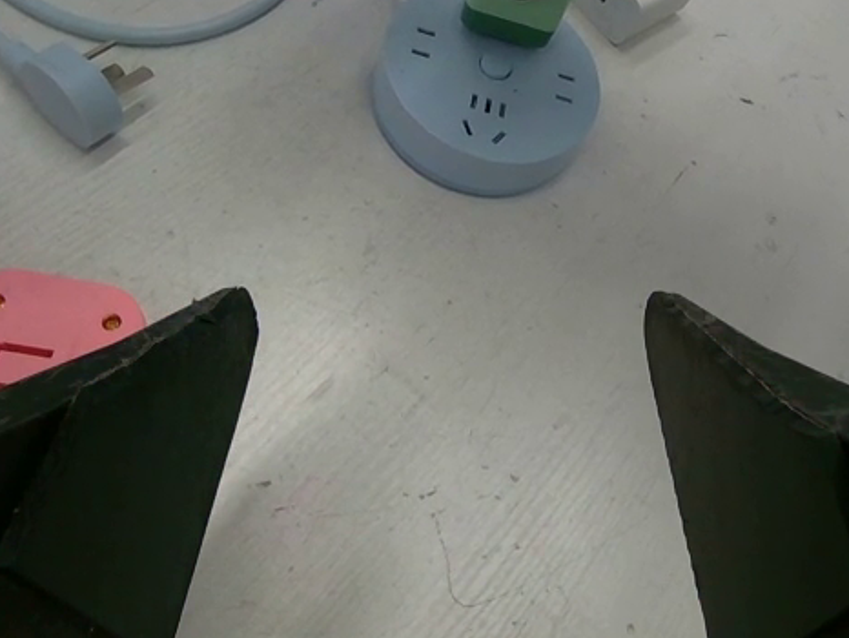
If this shot were printed on clear film and looked at from the back, would the white adapter seen at (642, 6) appear on the right or left of the pink adapter seen at (20, 330)? Answer: left
In a horizontally flipped copy of this image, which side of the white adapter seen at (642, 6) would the pink adapter seen at (20, 330) be on, right or left? Answer: right
If the image is read out row by row starting from the top, is the pink adapter seen at (20, 330) reached before the white adapter seen at (642, 6)? Answer: no
